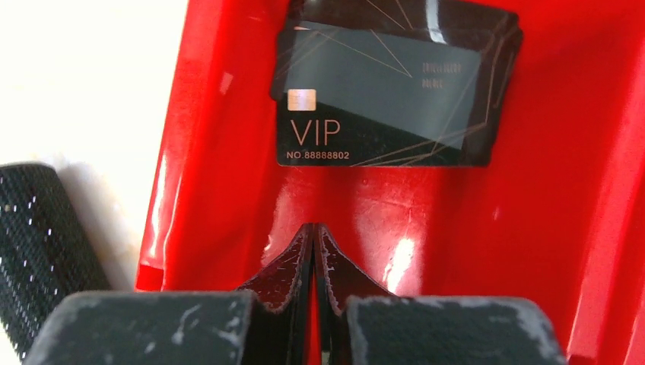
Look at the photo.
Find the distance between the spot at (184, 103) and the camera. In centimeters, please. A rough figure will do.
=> About 10 cm
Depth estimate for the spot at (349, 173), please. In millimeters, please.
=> About 164 mm
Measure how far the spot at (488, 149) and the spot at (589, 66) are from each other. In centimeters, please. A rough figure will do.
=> About 5 cm
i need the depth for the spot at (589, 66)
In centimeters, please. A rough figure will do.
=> About 11 cm
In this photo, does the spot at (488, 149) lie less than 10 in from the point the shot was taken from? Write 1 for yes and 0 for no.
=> 1
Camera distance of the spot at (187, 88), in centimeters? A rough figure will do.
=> About 10 cm
